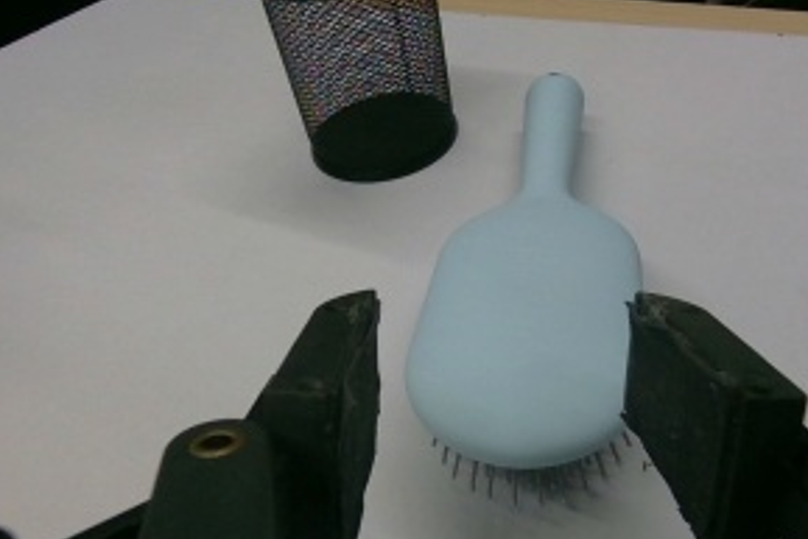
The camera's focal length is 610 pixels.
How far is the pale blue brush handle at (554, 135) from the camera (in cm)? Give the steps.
Actual size ~ 2.4 cm
Endpoints: (523, 133), (576, 138)
Size in pixels = sqrt((576 - 523)**2 + (138 - 133)**2) = 53 px
Depth = focal length * actual size / size in pixels = 610 * 2.4 / 53 = 27.6 cm
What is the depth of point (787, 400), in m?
0.066
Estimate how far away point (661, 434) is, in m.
0.086
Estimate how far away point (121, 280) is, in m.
0.287
